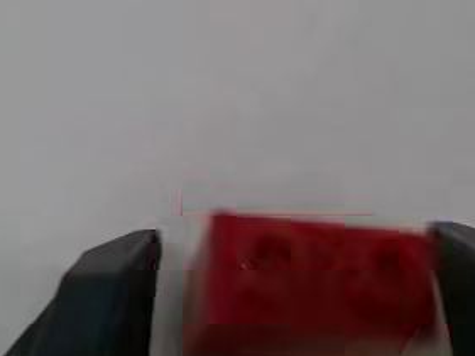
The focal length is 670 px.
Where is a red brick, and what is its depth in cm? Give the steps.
Pixel: (316, 282)
Edge pixels: (199, 284), (433, 304)
Apparent span = sqrt((433 - 199)^2 + (304 - 284)^2) = 235 px
True span ≈ 3.4 cm
Distance from the camera = focal length * true span / apparent span = 670 * 3.4 / 235 = 9.7 cm
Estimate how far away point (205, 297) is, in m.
0.094
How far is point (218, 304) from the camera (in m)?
0.092
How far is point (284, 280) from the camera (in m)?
0.094
